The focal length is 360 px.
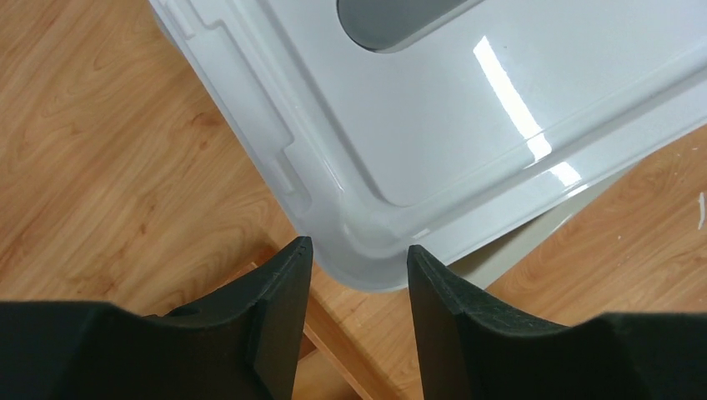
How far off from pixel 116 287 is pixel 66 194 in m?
0.094

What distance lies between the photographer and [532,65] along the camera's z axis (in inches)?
6.28

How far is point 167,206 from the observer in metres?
0.318

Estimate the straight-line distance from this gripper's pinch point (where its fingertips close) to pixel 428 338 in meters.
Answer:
0.058

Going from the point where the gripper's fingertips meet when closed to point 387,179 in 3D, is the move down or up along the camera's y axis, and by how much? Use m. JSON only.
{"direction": "up", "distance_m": 0.030}

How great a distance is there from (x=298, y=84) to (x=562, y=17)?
0.394ft

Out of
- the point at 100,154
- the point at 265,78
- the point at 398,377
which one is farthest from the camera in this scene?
the point at 398,377

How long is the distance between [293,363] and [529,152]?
135 millimetres

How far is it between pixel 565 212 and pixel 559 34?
0.263 ft

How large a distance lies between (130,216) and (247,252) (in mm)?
108

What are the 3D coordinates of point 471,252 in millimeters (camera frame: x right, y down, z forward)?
(52, 23, 167)

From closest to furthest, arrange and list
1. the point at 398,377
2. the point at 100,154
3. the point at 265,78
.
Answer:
the point at 265,78, the point at 100,154, the point at 398,377

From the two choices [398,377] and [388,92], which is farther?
[398,377]

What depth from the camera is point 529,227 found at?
170 millimetres

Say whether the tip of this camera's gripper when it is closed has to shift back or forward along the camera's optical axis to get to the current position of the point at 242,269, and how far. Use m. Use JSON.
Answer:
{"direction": "forward", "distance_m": 0.134}

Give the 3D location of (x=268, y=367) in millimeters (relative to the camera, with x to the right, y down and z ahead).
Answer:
(-21, 38, 82)

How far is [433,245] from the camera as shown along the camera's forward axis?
16.8cm

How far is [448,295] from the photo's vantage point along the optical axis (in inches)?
3.53

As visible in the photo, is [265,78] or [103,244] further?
[103,244]

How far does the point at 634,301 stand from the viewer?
33.3 cm

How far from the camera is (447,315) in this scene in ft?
0.259

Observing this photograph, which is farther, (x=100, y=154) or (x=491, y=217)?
(x=100, y=154)

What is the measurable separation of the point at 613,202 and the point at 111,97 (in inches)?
17.41

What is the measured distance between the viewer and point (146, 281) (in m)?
0.331

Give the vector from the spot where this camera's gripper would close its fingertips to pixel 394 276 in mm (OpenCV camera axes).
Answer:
(17, 16, 23)

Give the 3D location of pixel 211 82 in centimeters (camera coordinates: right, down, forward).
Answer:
(-6.4, -5.3, 15.5)

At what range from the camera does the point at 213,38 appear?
152 millimetres
